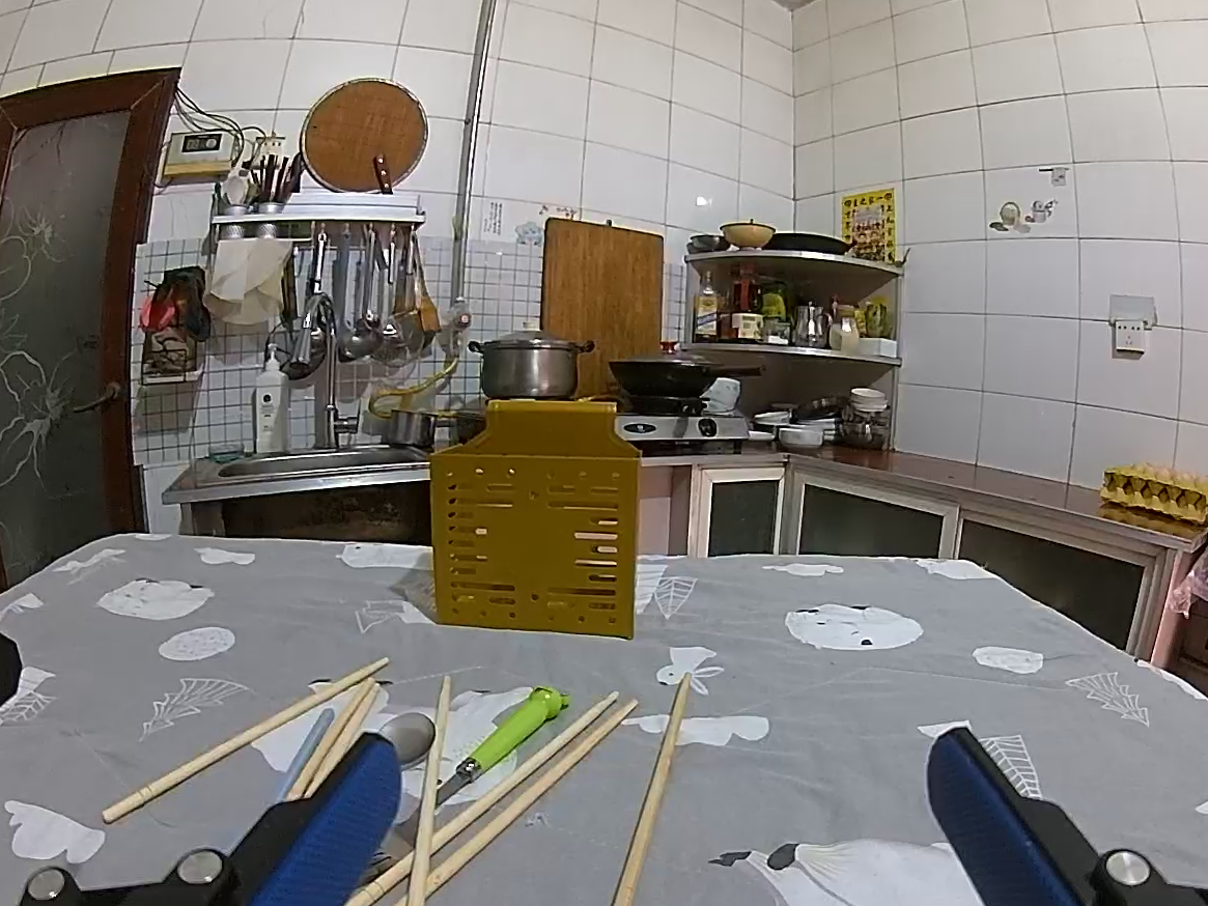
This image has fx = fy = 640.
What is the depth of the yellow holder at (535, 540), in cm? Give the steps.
Real size ~ 15.2 cm
Edges: (432, 514), (638, 520)
Size in pixels = sqrt((638 - 432)**2 + (520 - 514)**2) = 206 px
Distance from the camera = focal length * real size / size in pixels = 640 * 15.2 / 206 = 47.2 cm
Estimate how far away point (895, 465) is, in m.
1.605
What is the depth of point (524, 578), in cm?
45.9
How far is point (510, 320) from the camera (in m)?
1.799
